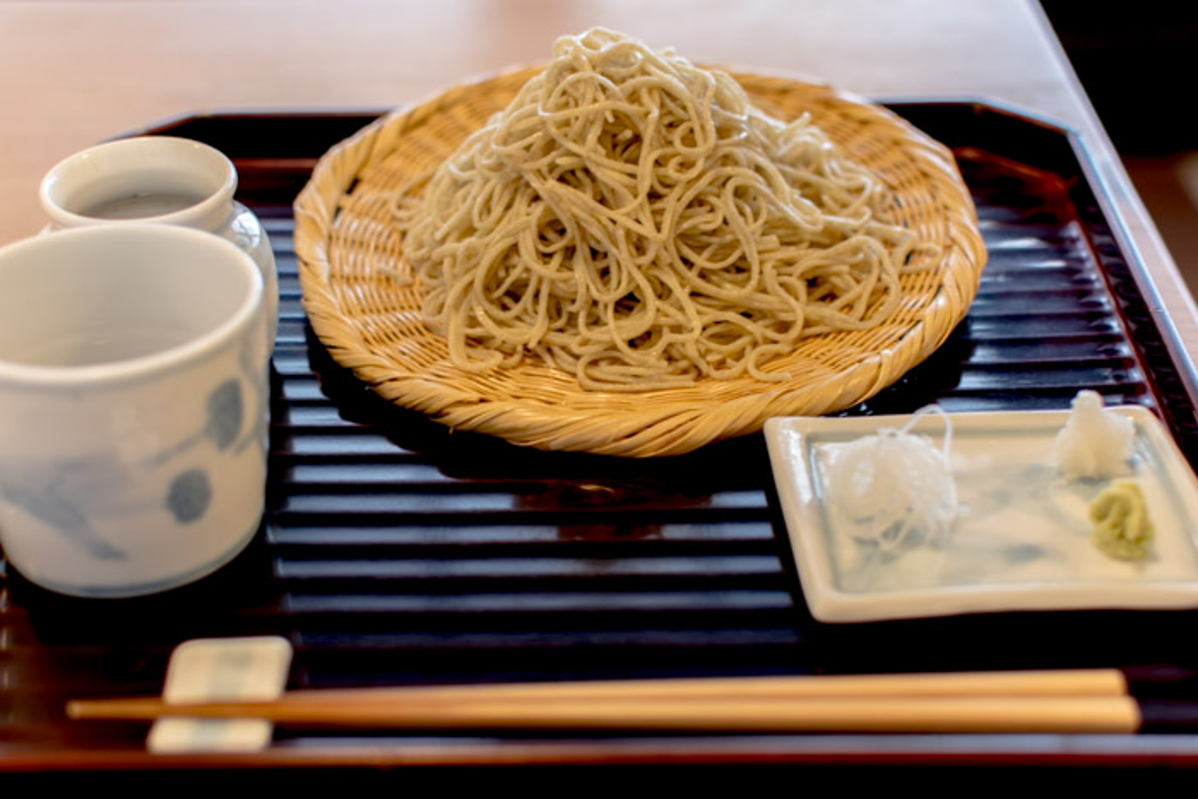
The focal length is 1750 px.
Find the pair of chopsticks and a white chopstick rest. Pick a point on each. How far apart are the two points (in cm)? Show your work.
Pair of chopsticks: at (709, 704), depth ~ 39.6 cm
White chopstick rest: at (221, 683), depth ~ 40.7 cm
Offset in the image plane ~ 11.3 cm
Depth offset = 40.7 - 39.6 = 1.1 cm
Straight-line distance = sqrt(offset in the image plane**2 + depth offset**2) = sqrt(11.3**2 + 1.1**2) = 11.4 cm
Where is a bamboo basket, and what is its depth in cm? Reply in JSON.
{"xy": [551, 396], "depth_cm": 49.9}
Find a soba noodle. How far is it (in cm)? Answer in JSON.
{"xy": [647, 230], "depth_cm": 51.7}
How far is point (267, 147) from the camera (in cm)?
62.1
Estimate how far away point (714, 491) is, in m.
0.469
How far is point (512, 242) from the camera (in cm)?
52.7
